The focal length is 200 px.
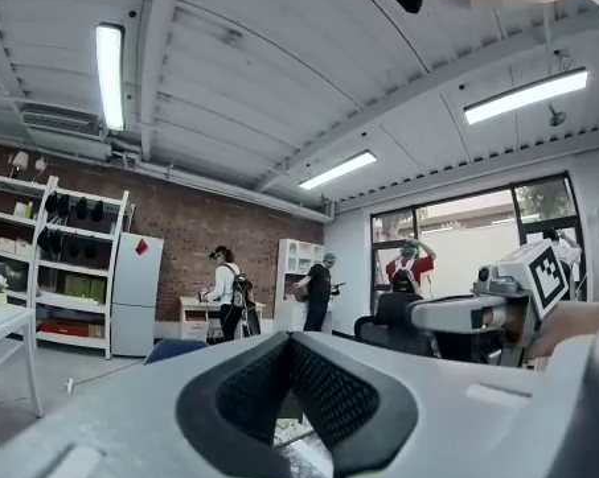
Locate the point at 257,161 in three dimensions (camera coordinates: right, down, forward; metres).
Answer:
(-0.684, -1.266, 3.068)

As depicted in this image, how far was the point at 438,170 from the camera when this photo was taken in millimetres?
2897

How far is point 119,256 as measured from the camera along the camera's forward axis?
1905mm

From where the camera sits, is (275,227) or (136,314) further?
(275,227)

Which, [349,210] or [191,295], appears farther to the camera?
[349,210]

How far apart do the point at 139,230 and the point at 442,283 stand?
195.96 inches

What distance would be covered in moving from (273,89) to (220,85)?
21.29 inches

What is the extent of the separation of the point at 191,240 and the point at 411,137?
3.67 m

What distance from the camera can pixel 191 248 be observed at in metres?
3.09

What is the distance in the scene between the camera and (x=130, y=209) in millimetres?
2428

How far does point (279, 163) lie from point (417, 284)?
2.72 meters

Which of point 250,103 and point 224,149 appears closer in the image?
point 250,103

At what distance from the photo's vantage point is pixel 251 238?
3830 mm

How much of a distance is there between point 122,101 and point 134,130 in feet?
3.79

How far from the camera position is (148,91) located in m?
1.36

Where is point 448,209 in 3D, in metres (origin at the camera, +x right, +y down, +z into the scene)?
(2.602, -0.504, 3.012)

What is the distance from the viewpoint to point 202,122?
2.12 metres

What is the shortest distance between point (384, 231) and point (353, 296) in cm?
152.9

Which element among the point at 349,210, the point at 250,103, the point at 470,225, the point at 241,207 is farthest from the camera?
the point at 349,210

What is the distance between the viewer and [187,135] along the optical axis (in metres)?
2.34

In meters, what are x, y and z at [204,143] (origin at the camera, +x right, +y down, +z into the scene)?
(-1.381, -1.404, 2.549)

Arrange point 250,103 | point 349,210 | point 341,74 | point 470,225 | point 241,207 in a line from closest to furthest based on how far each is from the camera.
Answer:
point 341,74
point 250,103
point 470,225
point 241,207
point 349,210

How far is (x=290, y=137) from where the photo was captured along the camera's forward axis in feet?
8.18
